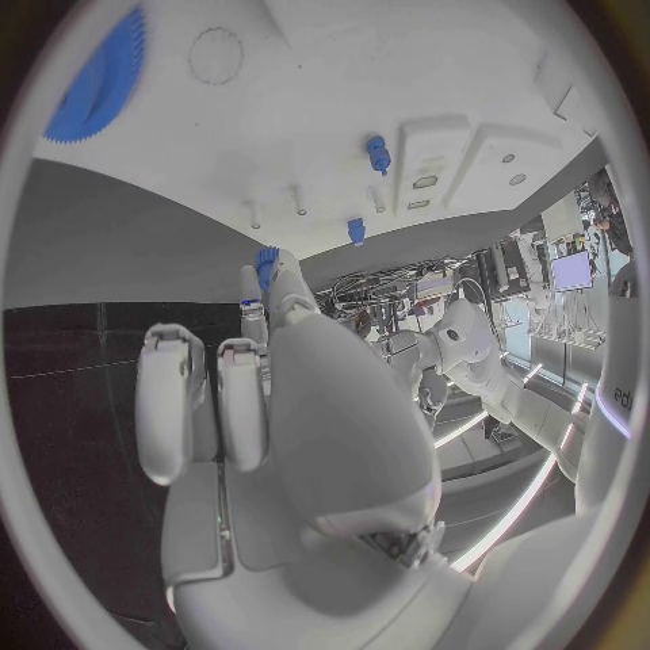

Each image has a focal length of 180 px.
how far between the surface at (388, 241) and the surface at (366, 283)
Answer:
The surface at (388, 241) and the surface at (366, 283) sit about 0.303 metres from each other.
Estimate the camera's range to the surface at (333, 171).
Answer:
The distance between the lens and the surface at (333, 171) is 0.125 metres.
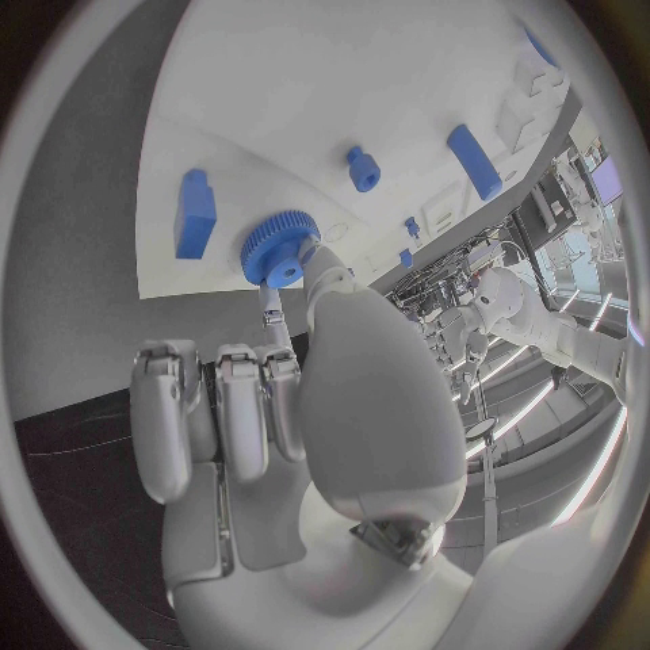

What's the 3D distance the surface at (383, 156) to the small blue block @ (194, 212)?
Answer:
The actual distance between the surface at (383, 156) and the small blue block @ (194, 212) is close to 0.092 metres.
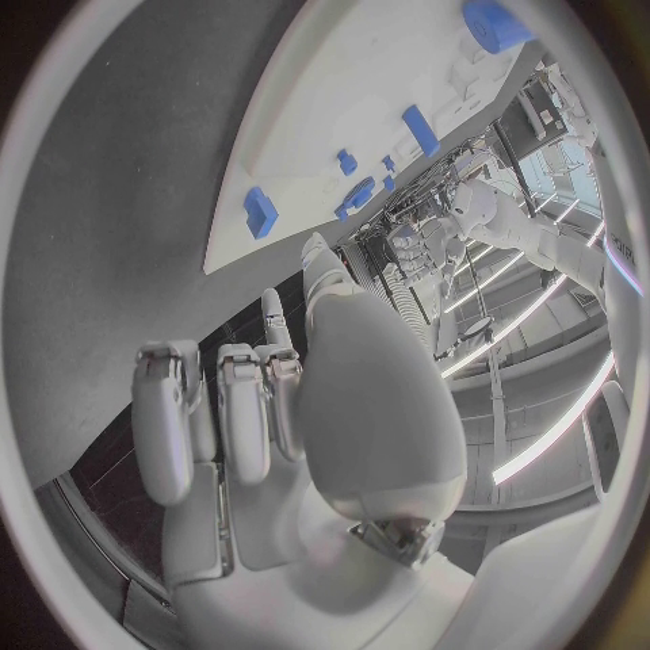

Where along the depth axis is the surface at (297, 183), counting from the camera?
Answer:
From the lens, the surface at (297, 183) is about 0.148 metres away.
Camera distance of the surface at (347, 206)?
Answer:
From the lens, the surface at (347, 206) is about 0.282 metres away.
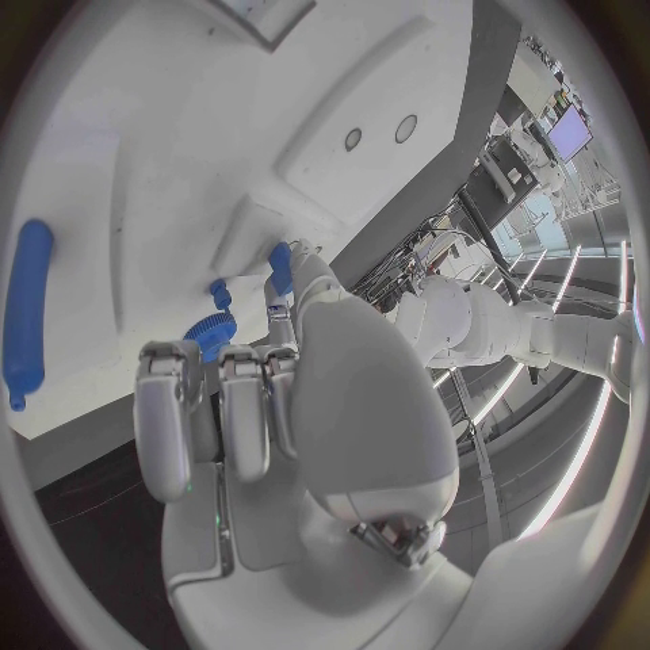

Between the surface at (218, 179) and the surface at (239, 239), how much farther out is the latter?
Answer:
Subtracting the depth of the surface at (218, 179) from that of the surface at (239, 239) gives 0.032 metres.
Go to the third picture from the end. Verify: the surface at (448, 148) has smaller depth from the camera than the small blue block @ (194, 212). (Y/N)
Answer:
N
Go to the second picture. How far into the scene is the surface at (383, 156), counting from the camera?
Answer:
The surface at (383, 156) has a depth from the camera of 0.078 metres.
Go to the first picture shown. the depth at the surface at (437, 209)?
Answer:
The picture puts the surface at (437, 209) at a depth of 0.182 metres.
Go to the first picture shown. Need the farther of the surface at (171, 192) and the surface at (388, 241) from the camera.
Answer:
Of the surface at (171, 192) and the surface at (388, 241), the one farther from the camera is the surface at (388, 241).
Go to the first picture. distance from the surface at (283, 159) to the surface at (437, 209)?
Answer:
The direct distance between the surface at (283, 159) and the surface at (437, 209) works out to 0.189 metres.
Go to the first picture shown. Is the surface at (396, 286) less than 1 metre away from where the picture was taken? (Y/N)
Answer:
Y
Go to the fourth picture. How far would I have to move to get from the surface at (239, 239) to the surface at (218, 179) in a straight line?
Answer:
As the crow flies, the surface at (239, 239) to the surface at (218, 179) is 0.035 metres.
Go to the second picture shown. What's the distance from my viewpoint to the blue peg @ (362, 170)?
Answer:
The blue peg @ (362, 170) lies at roughly 0.066 metres from the camera.
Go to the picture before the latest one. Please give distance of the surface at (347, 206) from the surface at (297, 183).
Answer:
The segment joining the surface at (347, 206) and the surface at (297, 183) has a length of 0.159 metres.
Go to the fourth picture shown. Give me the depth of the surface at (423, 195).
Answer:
In camera coordinates, the surface at (423, 195) has a depth of 0.256 metres.
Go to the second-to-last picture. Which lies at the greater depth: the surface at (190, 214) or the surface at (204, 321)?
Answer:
Depth comparison of the surface at (190, 214) and the surface at (204, 321): the farther is the surface at (204, 321).
